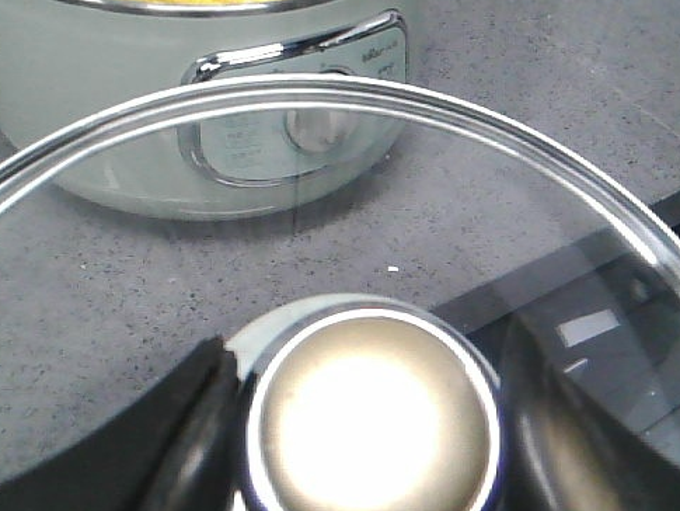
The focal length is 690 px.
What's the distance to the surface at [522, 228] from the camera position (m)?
About 0.397 m.
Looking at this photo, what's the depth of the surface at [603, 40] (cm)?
About 53.7 cm.
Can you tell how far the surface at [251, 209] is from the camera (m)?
About 0.356 m.
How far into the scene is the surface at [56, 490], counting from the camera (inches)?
About 2.9 in.
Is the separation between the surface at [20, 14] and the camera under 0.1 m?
No.
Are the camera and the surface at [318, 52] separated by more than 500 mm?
No.
